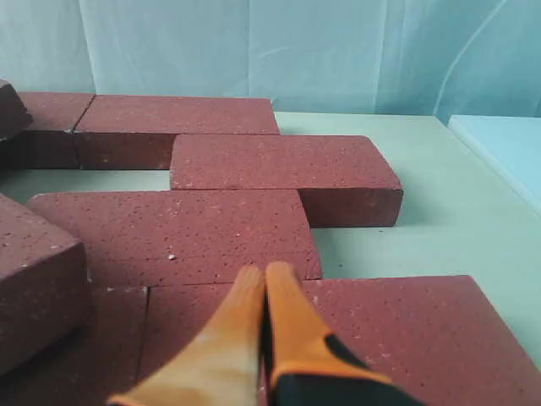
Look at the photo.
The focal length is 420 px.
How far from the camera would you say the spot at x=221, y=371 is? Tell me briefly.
About 67 mm.
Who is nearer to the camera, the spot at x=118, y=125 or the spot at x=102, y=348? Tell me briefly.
I'd say the spot at x=102, y=348.
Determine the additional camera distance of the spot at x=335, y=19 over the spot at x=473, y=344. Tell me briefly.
About 388 mm.
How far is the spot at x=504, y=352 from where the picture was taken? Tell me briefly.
Maybe 260 mm.
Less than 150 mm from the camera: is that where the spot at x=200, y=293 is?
No
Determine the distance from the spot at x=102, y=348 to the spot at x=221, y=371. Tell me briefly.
Roughly 208 mm in a straight line.
